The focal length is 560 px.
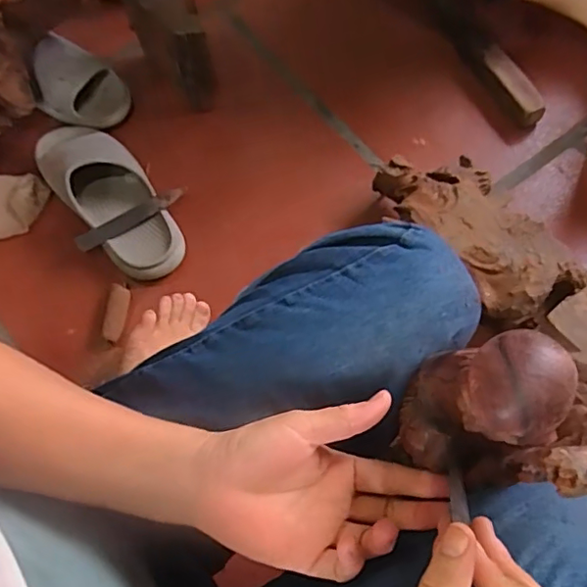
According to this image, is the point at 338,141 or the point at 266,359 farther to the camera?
the point at 338,141

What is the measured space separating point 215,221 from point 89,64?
26.5cm

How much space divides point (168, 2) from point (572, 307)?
1.956ft

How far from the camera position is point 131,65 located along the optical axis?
88.2 centimetres

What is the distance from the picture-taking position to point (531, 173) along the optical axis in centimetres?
77.8

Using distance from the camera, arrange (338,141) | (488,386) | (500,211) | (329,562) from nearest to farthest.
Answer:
1. (488,386)
2. (329,562)
3. (500,211)
4. (338,141)

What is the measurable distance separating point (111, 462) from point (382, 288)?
0.612 feet

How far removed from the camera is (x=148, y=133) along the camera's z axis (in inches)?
33.09

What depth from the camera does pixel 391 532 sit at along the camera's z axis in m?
0.288

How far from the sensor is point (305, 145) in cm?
81.6

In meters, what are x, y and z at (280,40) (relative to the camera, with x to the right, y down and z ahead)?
(-0.012, -0.408, 0.992)

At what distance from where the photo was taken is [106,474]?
31.9 centimetres

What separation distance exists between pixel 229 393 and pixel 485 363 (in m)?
0.171

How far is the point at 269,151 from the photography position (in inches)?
32.26

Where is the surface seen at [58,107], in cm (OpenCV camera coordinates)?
(-30.1, -23.7, 82.4)

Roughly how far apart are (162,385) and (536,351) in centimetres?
24.5

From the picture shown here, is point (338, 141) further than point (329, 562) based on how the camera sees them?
Yes

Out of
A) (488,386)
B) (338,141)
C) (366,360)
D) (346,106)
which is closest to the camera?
(488,386)

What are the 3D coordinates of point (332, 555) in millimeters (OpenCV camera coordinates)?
(23, 153, 313)

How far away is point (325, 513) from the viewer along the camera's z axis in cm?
32.1

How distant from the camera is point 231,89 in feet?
3.166

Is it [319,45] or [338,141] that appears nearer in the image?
[338,141]

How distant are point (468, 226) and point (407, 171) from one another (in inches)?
4.71
